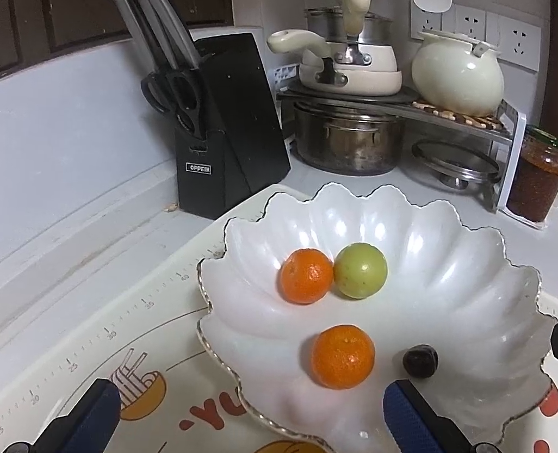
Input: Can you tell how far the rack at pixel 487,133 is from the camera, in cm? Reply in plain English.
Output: From where the picture was taken, the rack at pixel 487,133 is about 40.6 centimeters away.
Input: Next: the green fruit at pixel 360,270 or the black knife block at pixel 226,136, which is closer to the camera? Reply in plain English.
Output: Measured from the camera, the closer of the green fruit at pixel 360,270 and the black knife block at pixel 226,136 is the green fruit.
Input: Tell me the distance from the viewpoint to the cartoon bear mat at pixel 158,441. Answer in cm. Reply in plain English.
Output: The cartoon bear mat at pixel 158,441 sits 18.8 centimeters from the camera.
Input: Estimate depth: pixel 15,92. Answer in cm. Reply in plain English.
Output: Pixel 15,92 lies at roughly 25.1 centimeters from the camera.
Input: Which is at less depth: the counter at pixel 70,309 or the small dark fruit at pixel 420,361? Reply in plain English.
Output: Of the counter at pixel 70,309 and the small dark fruit at pixel 420,361, the lower depth value goes to the small dark fruit.
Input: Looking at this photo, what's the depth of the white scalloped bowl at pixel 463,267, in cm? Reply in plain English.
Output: The photo places the white scalloped bowl at pixel 463,267 at a depth of 30.0 centimeters.
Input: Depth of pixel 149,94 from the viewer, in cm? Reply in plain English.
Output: Pixel 149,94 sits 35.2 centimeters from the camera.
